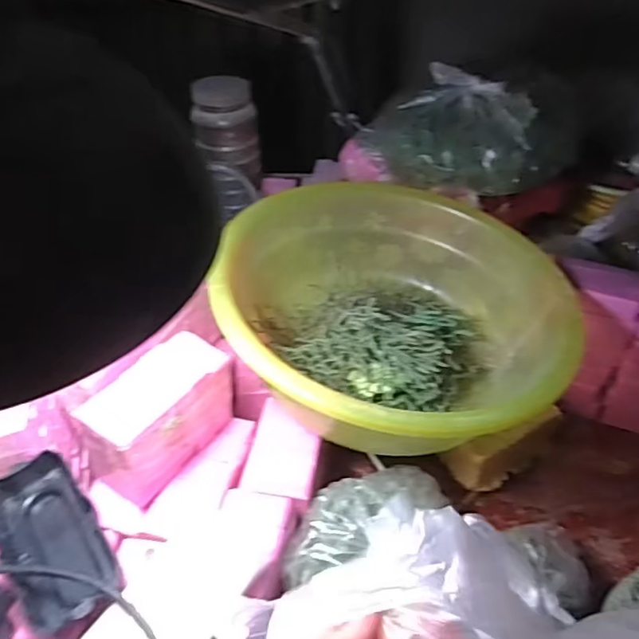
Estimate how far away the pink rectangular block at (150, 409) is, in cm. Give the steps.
Endpoints: (219, 349), (93, 477)
True size: about 12.0 cm
Apparent size = sqrt((219 - 93)^2 + (477 - 349)^2) = 180 px
Focal length: about 570 px
Distance = focal length * true size / apparent size = 570 * 12.0 / 180 = 38.0 cm
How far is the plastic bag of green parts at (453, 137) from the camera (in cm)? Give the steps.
Endpoints: (355, 136), (577, 151)
True size: about 22.2 cm
Apparent size = sqrt((577 - 355)^2 + (151 - 136)^2) = 223 px
Distance = focal length * true size / apparent size = 570 * 22.2 / 223 = 56.7 cm
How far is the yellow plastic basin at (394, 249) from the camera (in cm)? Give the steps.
Endpoints: (212, 314), (581, 314)
True size: about 28.6 cm
Apparent size = 581 - 212 = 369 px
Distance = focal length * true size / apparent size = 570 * 28.6 / 369 = 44.2 cm
